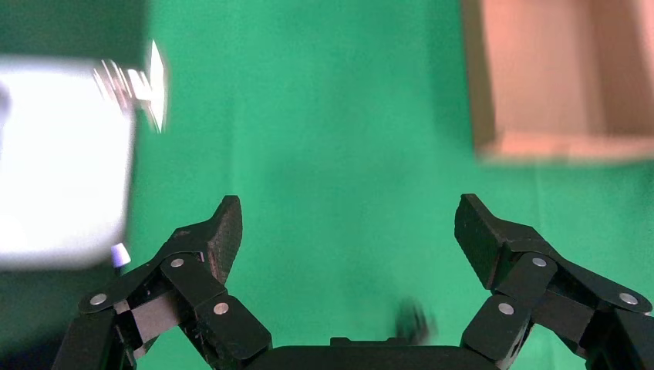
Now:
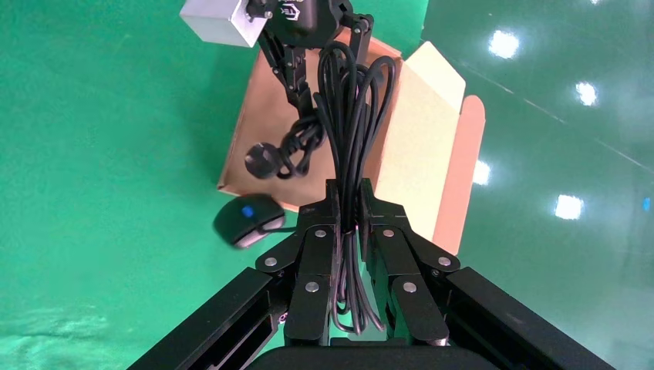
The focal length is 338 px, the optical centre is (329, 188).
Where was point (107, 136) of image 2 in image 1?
[359, 101]
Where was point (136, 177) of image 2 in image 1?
[395, 134]
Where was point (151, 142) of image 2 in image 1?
[396, 96]
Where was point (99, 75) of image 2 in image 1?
[335, 48]
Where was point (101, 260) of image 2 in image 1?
[392, 222]
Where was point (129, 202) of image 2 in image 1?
[398, 159]
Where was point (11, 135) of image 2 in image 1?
[289, 123]
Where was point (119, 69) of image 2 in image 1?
[349, 37]
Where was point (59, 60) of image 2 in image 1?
[302, 46]
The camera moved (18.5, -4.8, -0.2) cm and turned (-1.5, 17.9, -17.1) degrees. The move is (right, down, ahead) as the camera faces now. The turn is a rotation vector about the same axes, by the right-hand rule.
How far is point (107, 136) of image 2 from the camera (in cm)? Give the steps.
In image 1: (359, 101)
Lens distortion: small
Without the rotation = (359, 101) rotated by (1.5, -17.9, 17.1) degrees = (280, 88)
Parallax in x = 280 - 107 = 173 px
Pixels from centre = 280 - 329 = -49 px
Depth = (focal length · move right - pixels from centre · move ahead) / parallax = (338 · 18.5 - (-49) · (-0.2)) / 173 = (6253 - 9.8) / 173 = 6243.2 / 173 = 36.1 cm
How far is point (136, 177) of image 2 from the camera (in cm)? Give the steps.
In image 1: (395, 134)
Lens distortion: small
Without the rotation = (395, 134) rotated by (1.5, -17.9, 17.1) degrees = (304, 132)
Parallax in x = 304 - 136 = 168 px
Pixels from centre = 304 - 329 = -25 px
Depth = (focal length · move right - pixels from centre · move ahead) / parallax = (338 · 18.5 - (-25) · (-0.2)) / 168 = (6253 - 5) / 168 = 6248 / 168 = 37.2 cm
